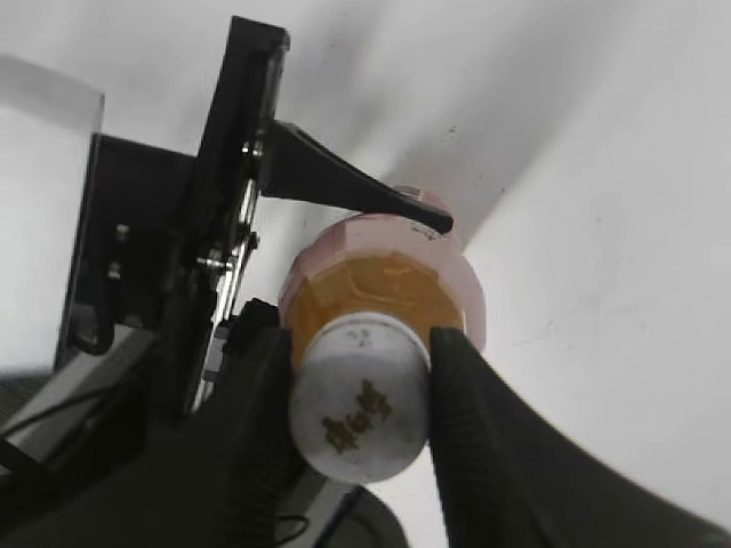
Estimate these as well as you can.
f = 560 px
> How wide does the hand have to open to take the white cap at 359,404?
0.026 m
